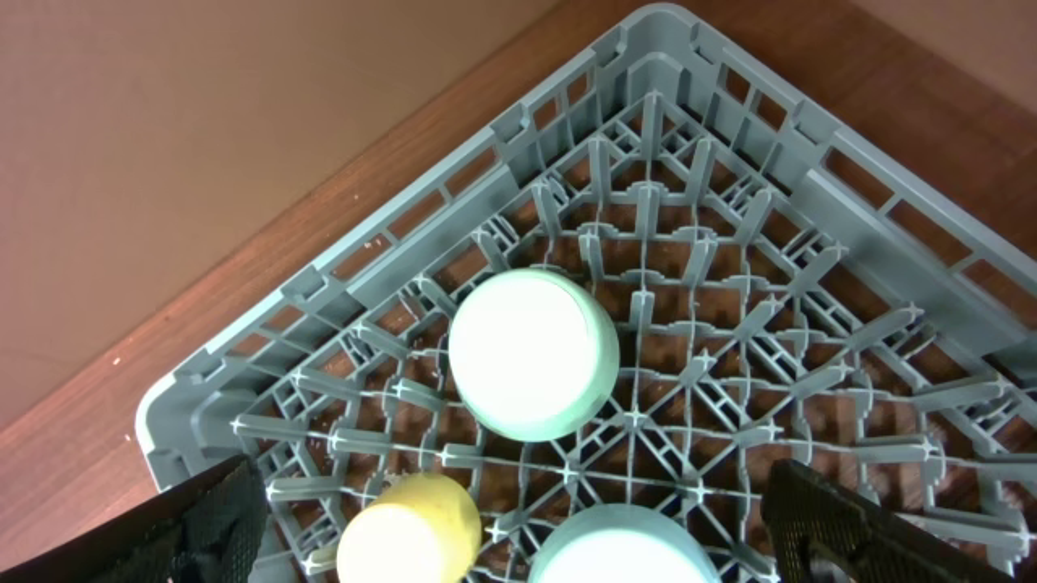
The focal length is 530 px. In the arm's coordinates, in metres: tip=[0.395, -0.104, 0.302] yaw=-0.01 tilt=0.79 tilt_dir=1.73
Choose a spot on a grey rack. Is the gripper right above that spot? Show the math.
Grey rack: at (660, 191)
Spot straight below the gripper: (587, 483)
Error right in the picture ≈ 0.067 m
Error up in the picture ≈ 0.217 m
Picture right, in the arm's axes = (cos(yaw), sin(yaw)) = (cos(-0.01), sin(-0.01)) = (1.000, -0.010)
Picture up, in the arm's axes = (-sin(yaw), cos(yaw)) = (0.010, 1.000)
Move = error right · picture right + error up · picture up = 0.067 · (1.000, -0.010) + 0.217 · (0.010, 1.000) = (0.069, 0.216) m
New position = tip + move = (0.395, -0.104) + (0.069, 0.216) = (0.464, 0.112) m
Length of the move = √(0.069² + 0.216²) = 0.227 m
Lined up (within 0.02 m)? 0.227 ≥ 0.02, so no
